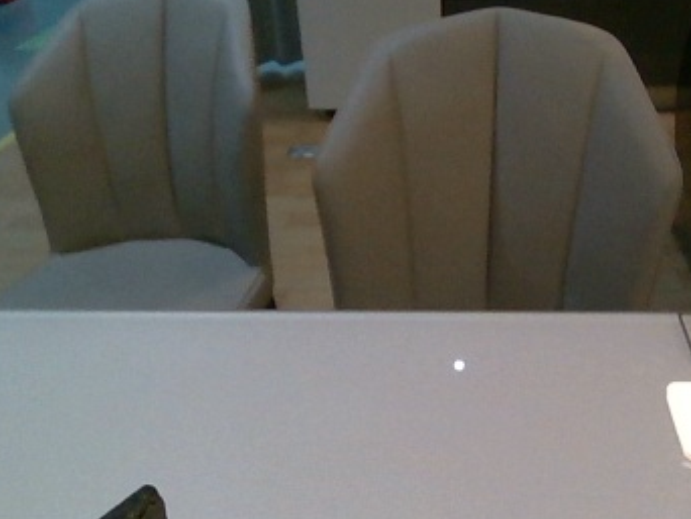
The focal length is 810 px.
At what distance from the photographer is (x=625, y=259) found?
0.91m

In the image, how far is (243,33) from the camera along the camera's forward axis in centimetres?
124.0

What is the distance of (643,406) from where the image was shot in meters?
0.68

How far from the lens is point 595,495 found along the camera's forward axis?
0.59 metres

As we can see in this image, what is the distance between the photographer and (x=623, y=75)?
3.179ft

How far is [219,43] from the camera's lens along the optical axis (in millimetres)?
1239

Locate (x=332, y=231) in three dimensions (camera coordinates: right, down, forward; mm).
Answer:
(-14, -33, 988)

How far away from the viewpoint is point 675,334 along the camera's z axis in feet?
2.60

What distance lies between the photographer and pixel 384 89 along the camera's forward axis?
101.4 cm

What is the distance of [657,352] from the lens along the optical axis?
2.511 ft
